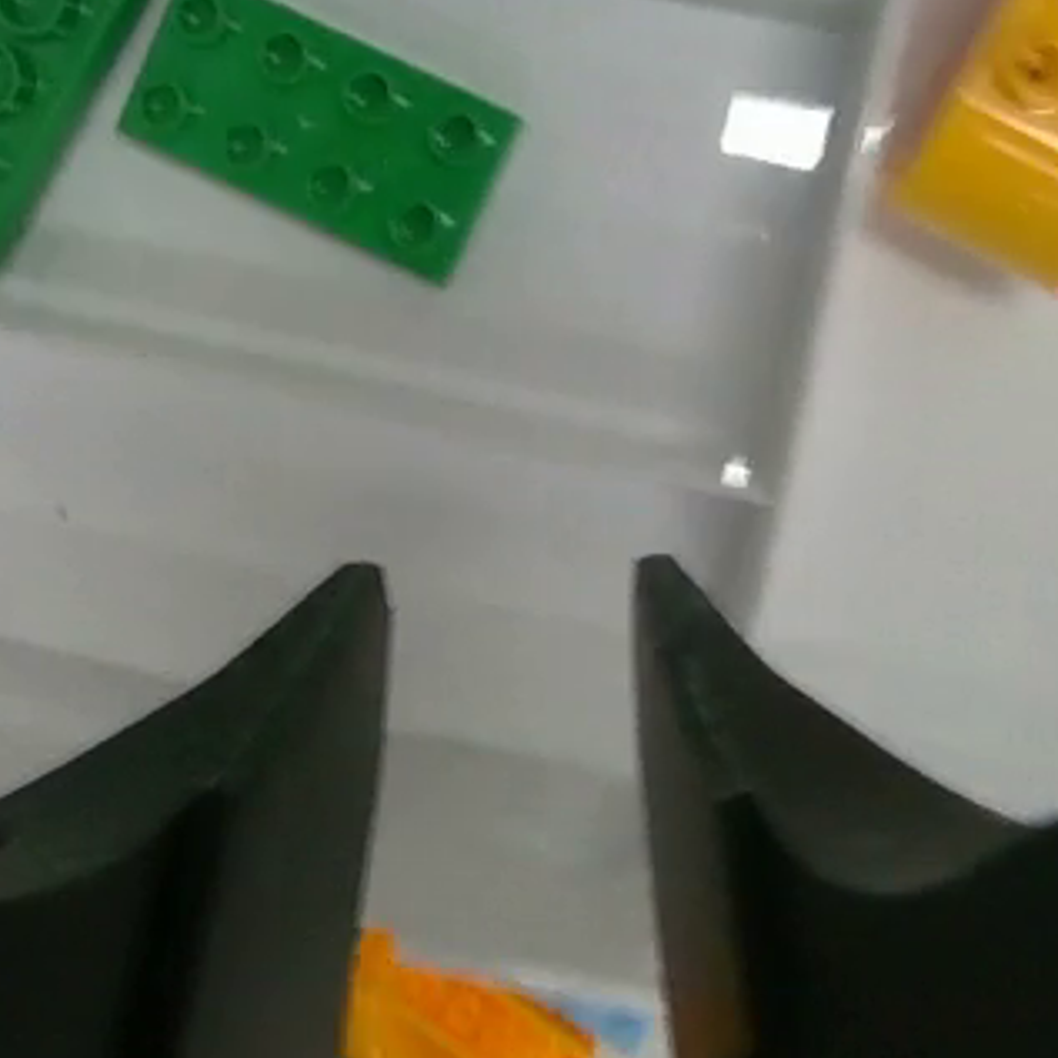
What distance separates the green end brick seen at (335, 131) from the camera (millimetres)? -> 222 mm.
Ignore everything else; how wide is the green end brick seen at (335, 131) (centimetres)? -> 3.1 cm.
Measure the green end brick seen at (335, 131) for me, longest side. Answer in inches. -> 2.5 in.
